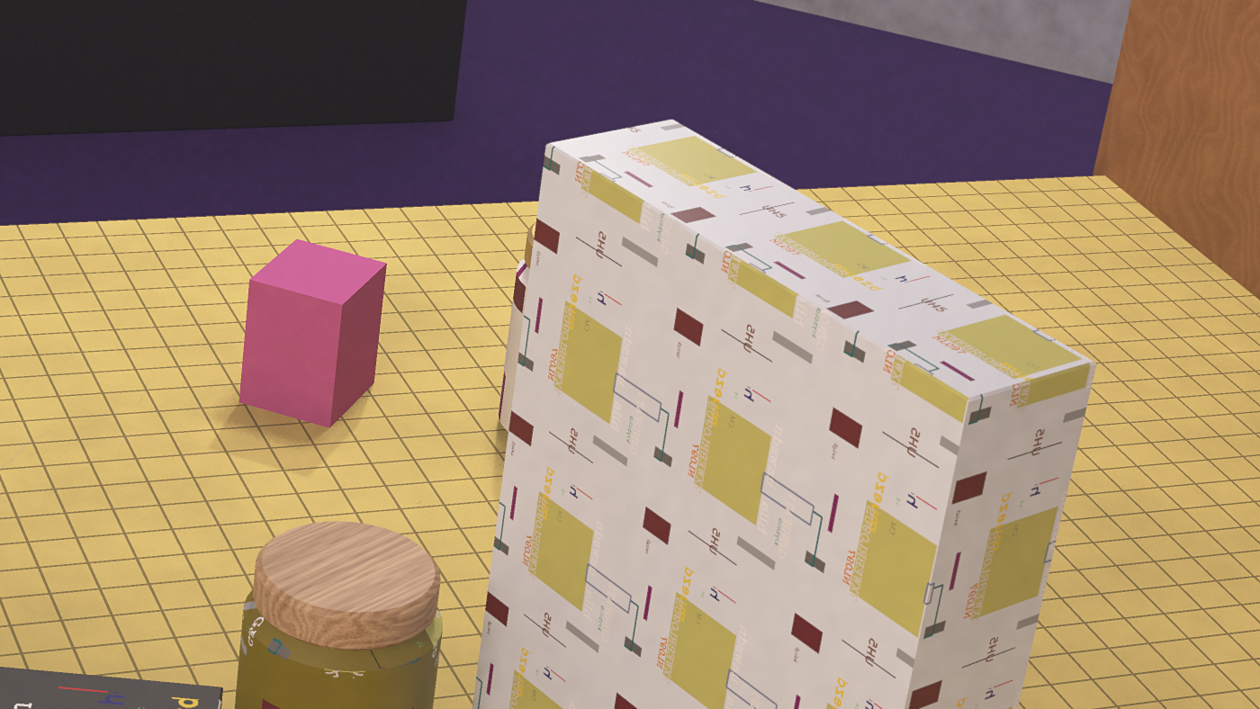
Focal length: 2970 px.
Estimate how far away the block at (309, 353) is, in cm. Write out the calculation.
Physical size ~ 8.1 cm
Edge pixels: (302, 419), (321, 245)
Size in pixels = sqrt((321 - 302)**2 + (419 - 245)**2) = 175 px
Depth = focal length * physical size / size in pixels = 2970 * 8.1 / 175 = 137.5 cm
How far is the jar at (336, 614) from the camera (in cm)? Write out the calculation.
Physical size ~ 6.6 cm
Edge pixels: (243, 614), (440, 614)
Size in pixels = 440 - 243 = 197 px
Depth = focal length * physical size / size in pixels = 2970 * 6.6 / 197 = 99.5 cm
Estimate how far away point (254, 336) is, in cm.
133.1
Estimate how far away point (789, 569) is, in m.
0.890
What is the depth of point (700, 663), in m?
0.932
